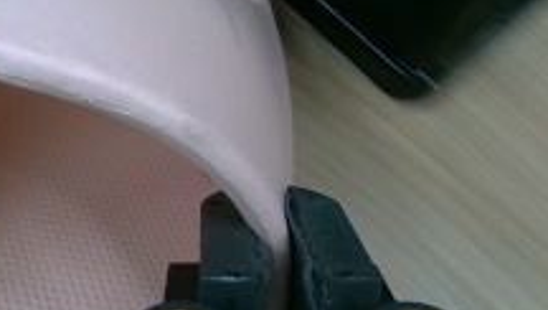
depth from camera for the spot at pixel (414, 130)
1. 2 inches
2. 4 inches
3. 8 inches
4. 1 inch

3

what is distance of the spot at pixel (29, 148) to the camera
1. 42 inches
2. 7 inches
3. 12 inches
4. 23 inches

2

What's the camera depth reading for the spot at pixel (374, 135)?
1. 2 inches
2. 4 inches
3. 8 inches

3

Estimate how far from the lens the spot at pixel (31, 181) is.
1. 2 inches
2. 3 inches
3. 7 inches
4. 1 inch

3

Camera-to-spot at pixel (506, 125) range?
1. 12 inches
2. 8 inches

2

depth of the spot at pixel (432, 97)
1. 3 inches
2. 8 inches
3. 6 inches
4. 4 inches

2

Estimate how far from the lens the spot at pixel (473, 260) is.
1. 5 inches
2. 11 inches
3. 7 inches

3

